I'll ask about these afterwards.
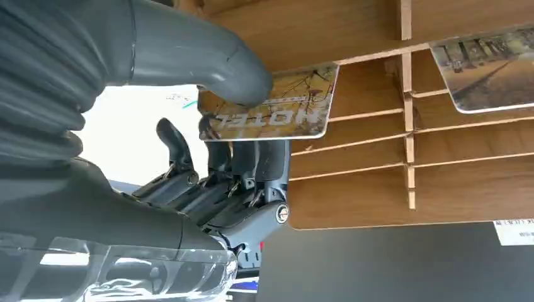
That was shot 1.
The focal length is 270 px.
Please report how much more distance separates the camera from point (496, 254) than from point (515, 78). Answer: 15.7 cm.
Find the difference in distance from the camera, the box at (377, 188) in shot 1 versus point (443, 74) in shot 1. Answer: 11.9 cm.
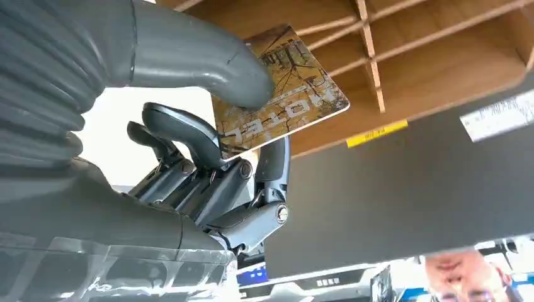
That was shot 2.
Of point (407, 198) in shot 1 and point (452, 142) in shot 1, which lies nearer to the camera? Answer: Point (452, 142) in shot 1.
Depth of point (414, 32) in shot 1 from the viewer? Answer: 11.4 cm.
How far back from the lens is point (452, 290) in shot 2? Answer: 66.7 cm.
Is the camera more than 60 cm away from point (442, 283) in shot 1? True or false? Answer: False.
